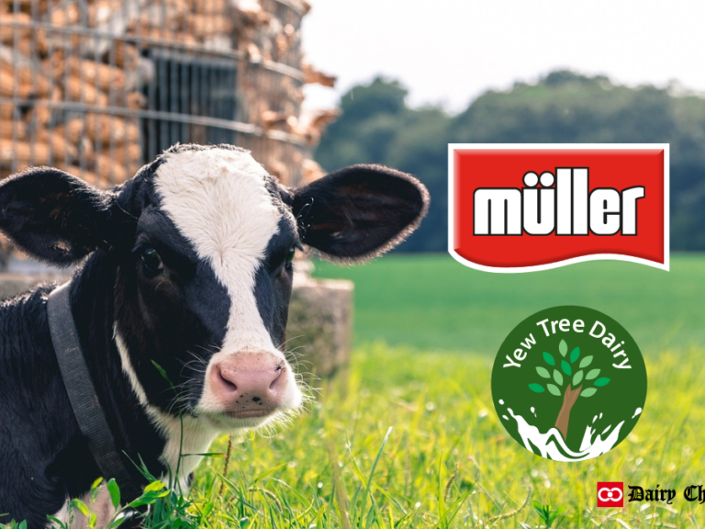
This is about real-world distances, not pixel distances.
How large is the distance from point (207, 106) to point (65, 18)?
1.31 metres

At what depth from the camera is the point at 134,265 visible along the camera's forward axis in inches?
125

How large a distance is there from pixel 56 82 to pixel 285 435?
3.43 m

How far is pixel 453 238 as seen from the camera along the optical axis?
4880mm

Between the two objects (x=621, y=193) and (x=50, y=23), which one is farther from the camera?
(x=50, y=23)

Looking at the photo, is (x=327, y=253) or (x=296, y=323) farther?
(x=296, y=323)

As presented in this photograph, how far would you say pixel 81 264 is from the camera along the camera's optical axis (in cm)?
346

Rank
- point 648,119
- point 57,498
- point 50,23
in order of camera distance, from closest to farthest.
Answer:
point 57,498 → point 50,23 → point 648,119

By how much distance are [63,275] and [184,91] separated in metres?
1.64

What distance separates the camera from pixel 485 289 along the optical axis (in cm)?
3156

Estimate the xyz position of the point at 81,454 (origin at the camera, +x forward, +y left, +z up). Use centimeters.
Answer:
(313, 88, -62)

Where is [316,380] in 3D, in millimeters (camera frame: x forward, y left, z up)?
(7093, 265, -849)

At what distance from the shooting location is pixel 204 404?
2825 mm

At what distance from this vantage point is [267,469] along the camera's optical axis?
392cm

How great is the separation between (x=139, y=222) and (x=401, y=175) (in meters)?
1.03

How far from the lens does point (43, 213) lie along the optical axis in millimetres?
3309

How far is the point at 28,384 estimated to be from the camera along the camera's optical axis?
3.21 meters

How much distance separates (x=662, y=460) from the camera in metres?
4.50

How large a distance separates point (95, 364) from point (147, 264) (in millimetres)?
471

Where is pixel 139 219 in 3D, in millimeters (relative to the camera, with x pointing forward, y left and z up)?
(3152, 698, 146)

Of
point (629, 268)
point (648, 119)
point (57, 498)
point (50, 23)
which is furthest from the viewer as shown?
point (648, 119)

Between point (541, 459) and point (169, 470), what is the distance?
7.52 ft

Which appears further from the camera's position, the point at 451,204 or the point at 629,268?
the point at 629,268
